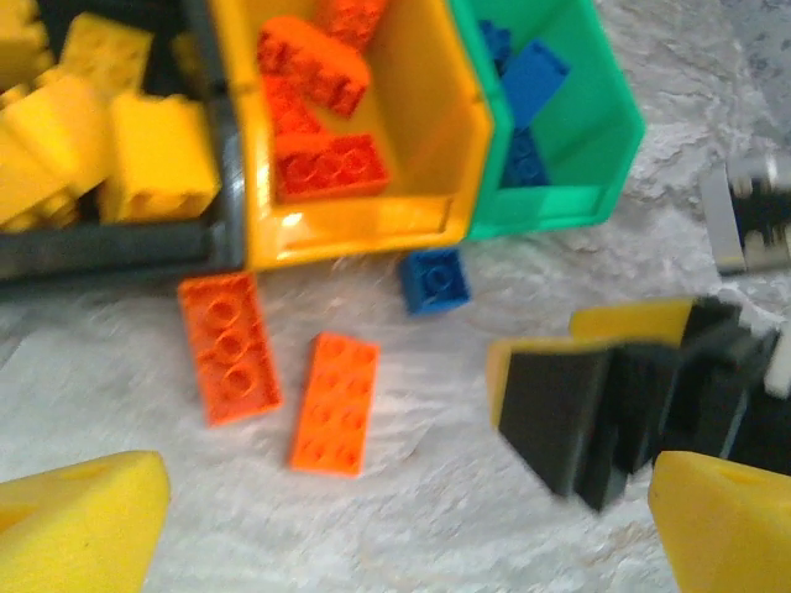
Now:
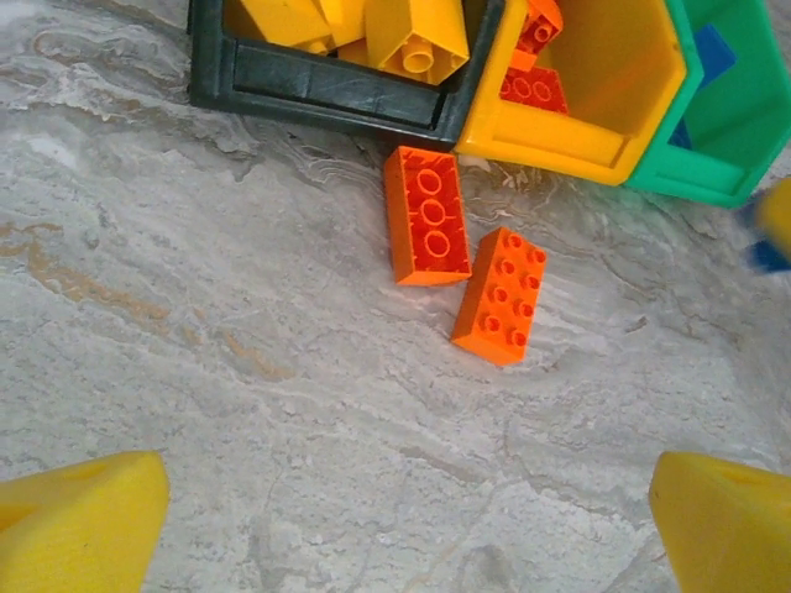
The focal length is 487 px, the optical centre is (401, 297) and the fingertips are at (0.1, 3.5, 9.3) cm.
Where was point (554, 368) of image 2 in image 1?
[414, 456]
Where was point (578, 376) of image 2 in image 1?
[443, 456]
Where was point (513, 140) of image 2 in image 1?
[311, 241]
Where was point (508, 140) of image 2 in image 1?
[305, 243]
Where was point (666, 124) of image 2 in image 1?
[489, 176]
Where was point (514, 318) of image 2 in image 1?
[343, 434]
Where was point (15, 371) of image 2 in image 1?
out of view
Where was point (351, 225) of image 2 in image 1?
[151, 372]
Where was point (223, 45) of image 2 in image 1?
out of view
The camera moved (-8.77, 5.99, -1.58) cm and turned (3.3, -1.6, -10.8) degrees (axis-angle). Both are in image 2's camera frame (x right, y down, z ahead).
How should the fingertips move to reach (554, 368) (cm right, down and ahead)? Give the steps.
Same point in image 1: (414, 456)
Lens distortion: small
Corrected for the turn = (414, 456) rotated by (-3.3, 1.6, 10.8) degrees = (395, 488)
Parallax in x = 395 - 554 = -159 px
Pixels from centre = 395 - 401 = -6 px
Depth = (focal length * move right - pixels from centre * move ahead) / parallax = (487 * (-8.77) - (-6) * (-1.58)) / (-159) = (-4270.99 - 9.48) / (-159) = -4280.47 / (-159) = 26.9 cm
Right of the camera = (x - centre x) * depth / focal length = (554 - 401) * 26.9 / 487 = 8.5 cm
Down from the camera = (y - centre y) * depth / focal length = (368 - 297) * 26.9 / 487 = 3.9 cm
Offset = (right, down, depth) - fingertips = (8.5, 3.9, 26.9) - (0.1, 3.5, 9.3) = (8.4, 0.4, 17.6) cm
Between the fingers? no
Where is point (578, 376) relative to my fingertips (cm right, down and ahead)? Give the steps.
Same point in image 1: (443, 456)
Lens distortion: small
Corrected for the turn = (443, 456) rotated by (-3.3, 1.6, 10.8) degrees = (424, 494)
Parallax in x = 424 - 578 = -154 px
Pixels from centre = 424 - 401 = 23 px
Depth = (focal length * move right - pixels from centre * move ahead) / parallax = (487 * (-8.77) - 23 * (-1.58)) / (-154) = (-4270.99 - (-36.34)) / (-154) = -4234.65 / (-154) = 27.5 cm
Right of the camera = (x - centre x) * depth / focal length = (578 - 401) * 27.5 / 487 = 10.0 cm
Down from the camera = (y - centre y) * depth / focal length = (376 - 297) * 27.5 / 487 = 4.5 cm
Offset = (right, down, depth) - fingertips = (10.0, 4.5, 27.5) - (0.1, 3.5, 9.3) = (9.9, 1.0, 18.2) cm
Between the fingers? no
